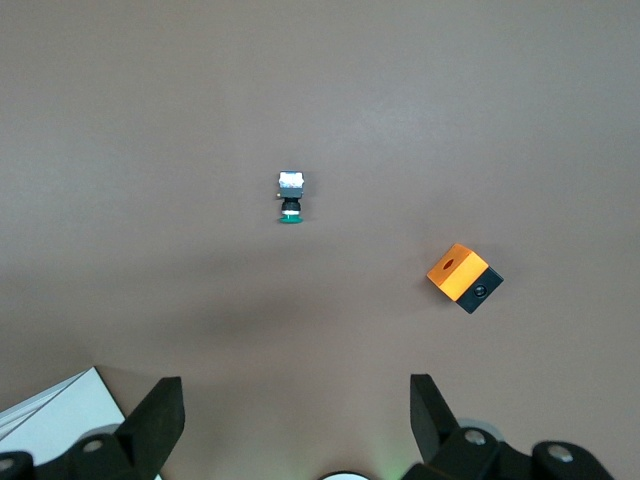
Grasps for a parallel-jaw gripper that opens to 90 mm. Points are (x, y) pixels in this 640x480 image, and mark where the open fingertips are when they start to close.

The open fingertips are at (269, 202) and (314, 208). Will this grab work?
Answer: Yes

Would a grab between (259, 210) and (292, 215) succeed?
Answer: No

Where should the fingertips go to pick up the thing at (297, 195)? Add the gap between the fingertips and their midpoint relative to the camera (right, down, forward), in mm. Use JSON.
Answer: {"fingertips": [[275, 196], [309, 196]], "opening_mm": 53, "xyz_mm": [-47, -70, 604]}

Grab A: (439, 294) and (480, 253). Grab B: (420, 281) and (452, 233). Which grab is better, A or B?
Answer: A

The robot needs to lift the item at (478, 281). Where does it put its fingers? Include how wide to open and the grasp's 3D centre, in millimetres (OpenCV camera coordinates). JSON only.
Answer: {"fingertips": [[437, 293], [490, 263]], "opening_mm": 90, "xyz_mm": [214, 56, 584]}

